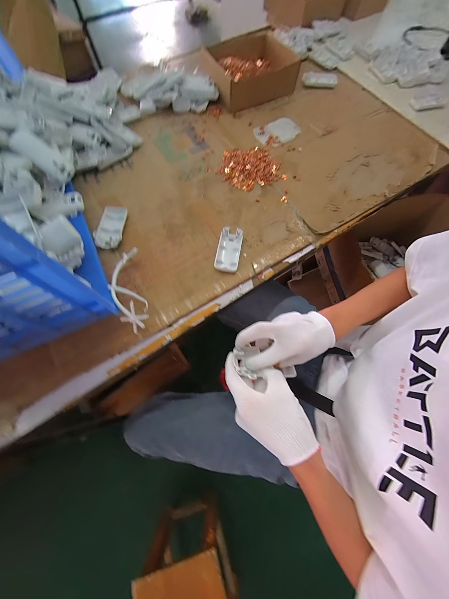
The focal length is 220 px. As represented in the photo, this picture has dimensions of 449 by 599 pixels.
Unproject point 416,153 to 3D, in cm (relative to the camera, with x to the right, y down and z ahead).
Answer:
(46.6, -35.5, 52.8)

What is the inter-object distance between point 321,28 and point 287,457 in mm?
1110

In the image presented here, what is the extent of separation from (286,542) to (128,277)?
1068 mm

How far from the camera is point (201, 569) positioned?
52.9cm

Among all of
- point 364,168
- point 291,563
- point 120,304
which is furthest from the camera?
point 291,563

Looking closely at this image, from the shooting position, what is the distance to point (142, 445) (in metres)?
0.468

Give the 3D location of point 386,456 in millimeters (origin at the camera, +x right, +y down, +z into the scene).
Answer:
(187, 181, 251)

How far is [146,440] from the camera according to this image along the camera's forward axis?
46.3 centimetres

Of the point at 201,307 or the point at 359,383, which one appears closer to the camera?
the point at 359,383

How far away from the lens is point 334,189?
19.51 inches

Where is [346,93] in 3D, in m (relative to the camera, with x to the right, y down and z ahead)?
(0.339, -0.571, 0.602)

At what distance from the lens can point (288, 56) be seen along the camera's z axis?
60.8 centimetres

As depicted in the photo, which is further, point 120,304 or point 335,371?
point 335,371

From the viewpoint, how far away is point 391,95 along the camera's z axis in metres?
0.587

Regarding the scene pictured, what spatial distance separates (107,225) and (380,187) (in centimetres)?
61.5

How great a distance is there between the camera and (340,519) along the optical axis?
251mm

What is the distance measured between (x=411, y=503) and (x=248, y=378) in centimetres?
19.4

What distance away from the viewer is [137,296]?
387 millimetres

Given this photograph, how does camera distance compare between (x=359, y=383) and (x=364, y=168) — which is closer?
(x=359, y=383)

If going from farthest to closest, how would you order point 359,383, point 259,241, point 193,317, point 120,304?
point 259,241 > point 193,317 > point 120,304 > point 359,383

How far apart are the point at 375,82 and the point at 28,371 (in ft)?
3.504

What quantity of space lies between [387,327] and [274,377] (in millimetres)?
192

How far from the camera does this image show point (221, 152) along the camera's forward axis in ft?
1.729
